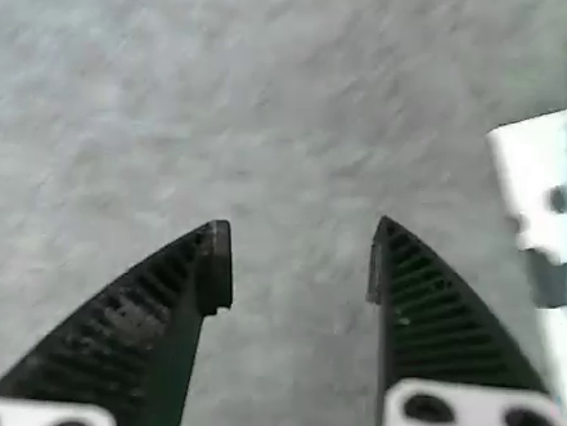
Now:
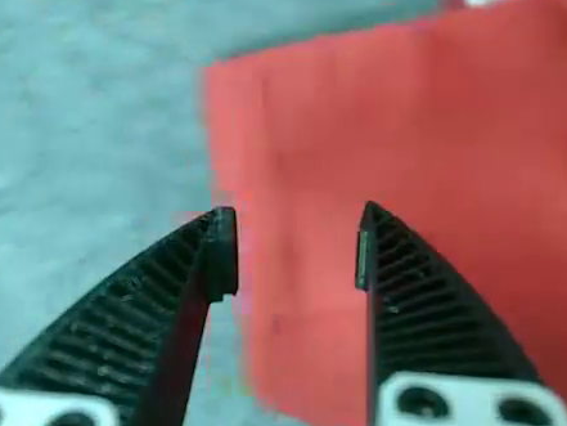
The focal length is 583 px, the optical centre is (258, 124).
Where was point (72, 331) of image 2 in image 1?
on the gripper
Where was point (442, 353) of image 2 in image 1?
on the gripper
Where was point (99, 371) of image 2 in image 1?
on the gripper
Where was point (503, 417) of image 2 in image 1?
on the gripper
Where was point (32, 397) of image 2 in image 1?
on the gripper
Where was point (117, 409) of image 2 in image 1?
on the gripper
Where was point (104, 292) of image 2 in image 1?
on the gripper
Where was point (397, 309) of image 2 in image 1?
on the gripper
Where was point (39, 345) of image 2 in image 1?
on the gripper
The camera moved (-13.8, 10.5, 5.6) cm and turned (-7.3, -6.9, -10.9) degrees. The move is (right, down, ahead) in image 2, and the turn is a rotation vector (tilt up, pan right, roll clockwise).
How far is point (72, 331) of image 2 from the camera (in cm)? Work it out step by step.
Same point in image 1: it moves with the camera, so can't triangulate
Depth ≈ 9.0 cm
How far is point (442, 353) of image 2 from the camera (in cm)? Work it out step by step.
Same point in image 1: it moves with the camera, so can't triangulate
Depth ≈ 8.2 cm
